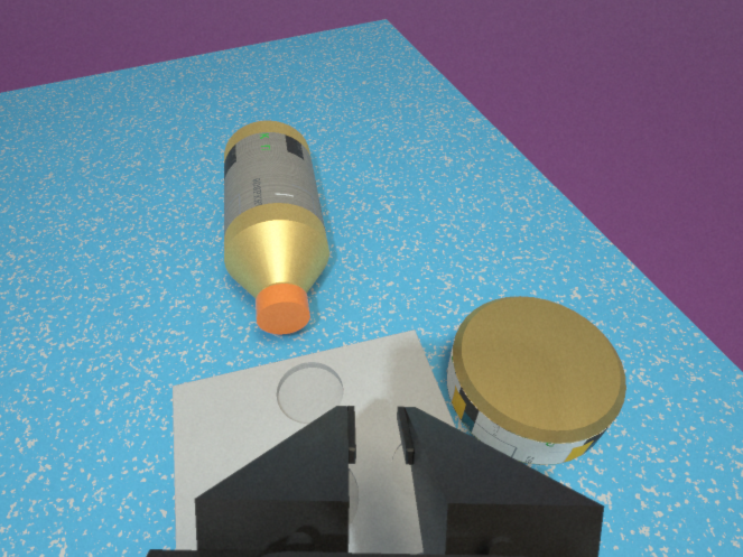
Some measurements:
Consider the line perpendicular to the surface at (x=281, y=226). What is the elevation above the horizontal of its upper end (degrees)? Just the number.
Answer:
55
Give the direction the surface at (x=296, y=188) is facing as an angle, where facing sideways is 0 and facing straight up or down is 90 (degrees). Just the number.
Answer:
57
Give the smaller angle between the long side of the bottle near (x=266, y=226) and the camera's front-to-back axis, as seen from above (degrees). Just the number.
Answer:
12
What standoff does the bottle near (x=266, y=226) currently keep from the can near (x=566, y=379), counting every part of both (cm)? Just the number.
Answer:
8.0
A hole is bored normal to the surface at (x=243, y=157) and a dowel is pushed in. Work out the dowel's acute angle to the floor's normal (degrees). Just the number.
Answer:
26
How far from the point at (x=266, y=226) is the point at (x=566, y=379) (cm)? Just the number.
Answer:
17.7
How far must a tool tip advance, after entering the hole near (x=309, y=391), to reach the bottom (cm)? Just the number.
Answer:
0.6
